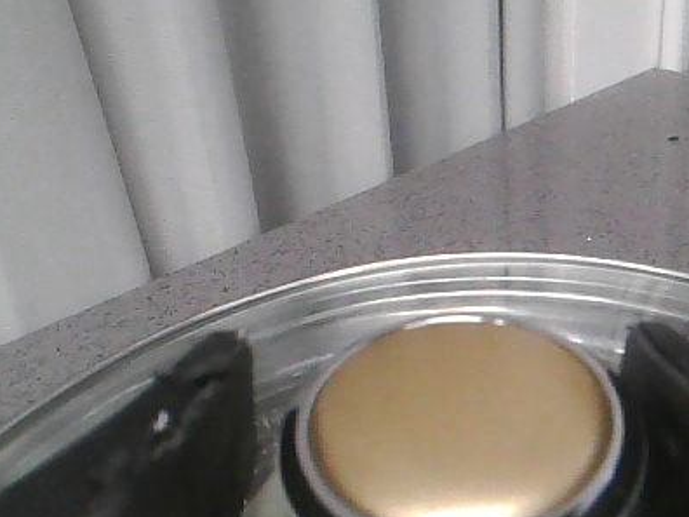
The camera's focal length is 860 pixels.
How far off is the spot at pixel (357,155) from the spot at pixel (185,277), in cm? 17 cm
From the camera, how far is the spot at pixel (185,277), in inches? 20 in
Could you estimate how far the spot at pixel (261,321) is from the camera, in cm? 22 cm
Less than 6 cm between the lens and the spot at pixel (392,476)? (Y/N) N
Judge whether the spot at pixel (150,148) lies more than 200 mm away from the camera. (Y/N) Y
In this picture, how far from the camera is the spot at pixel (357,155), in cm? 60 cm
